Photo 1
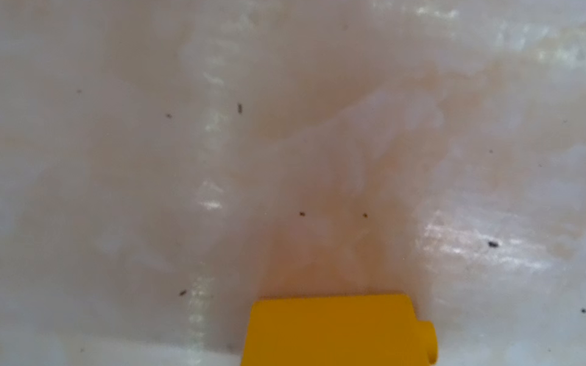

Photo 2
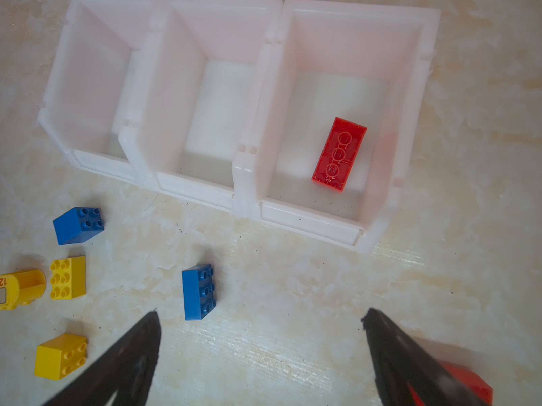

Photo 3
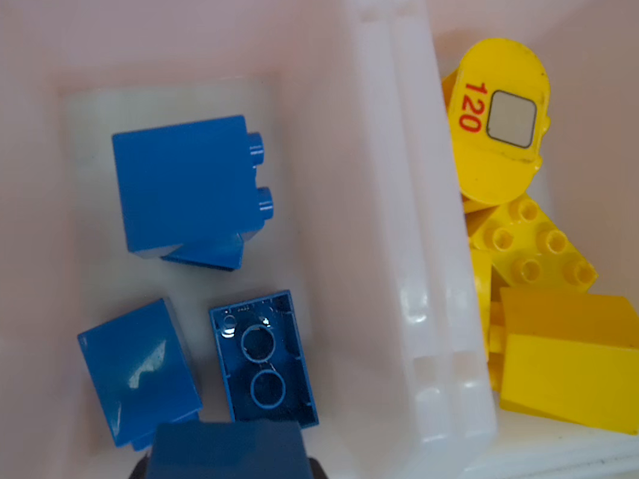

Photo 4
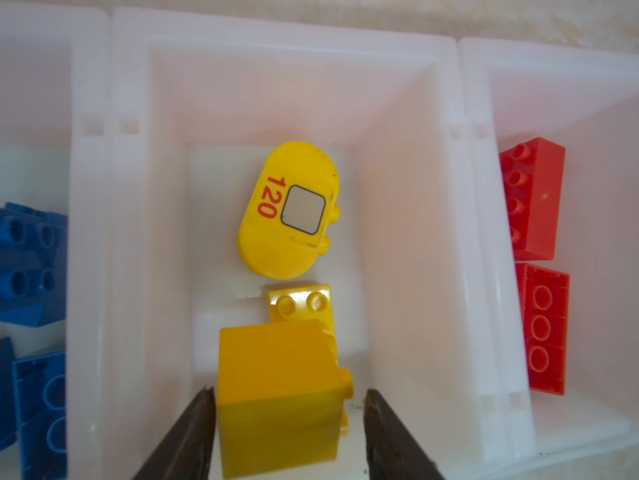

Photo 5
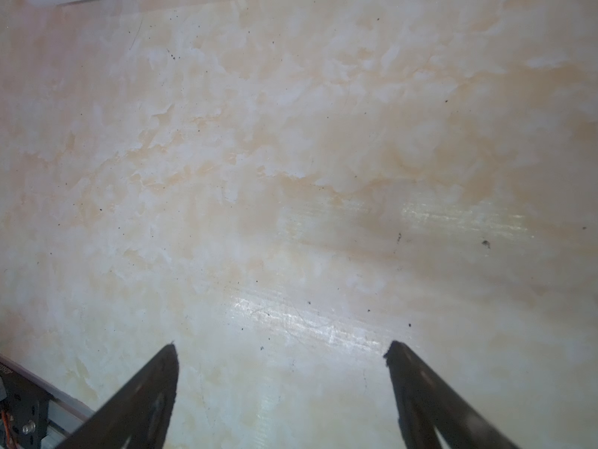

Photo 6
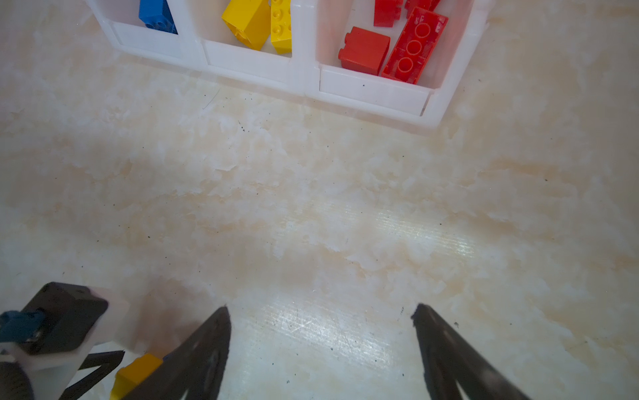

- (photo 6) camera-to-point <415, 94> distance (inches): 7
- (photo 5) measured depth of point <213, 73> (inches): 8
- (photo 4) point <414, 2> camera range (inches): 8
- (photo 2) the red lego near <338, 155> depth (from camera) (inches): 9
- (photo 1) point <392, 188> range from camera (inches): 4
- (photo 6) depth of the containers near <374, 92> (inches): 7
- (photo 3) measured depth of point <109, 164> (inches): 6
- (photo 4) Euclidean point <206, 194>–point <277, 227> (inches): 2
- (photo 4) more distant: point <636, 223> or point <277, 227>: point <636, 223>
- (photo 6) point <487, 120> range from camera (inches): 8
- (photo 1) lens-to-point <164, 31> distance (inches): 3
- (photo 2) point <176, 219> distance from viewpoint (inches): 11
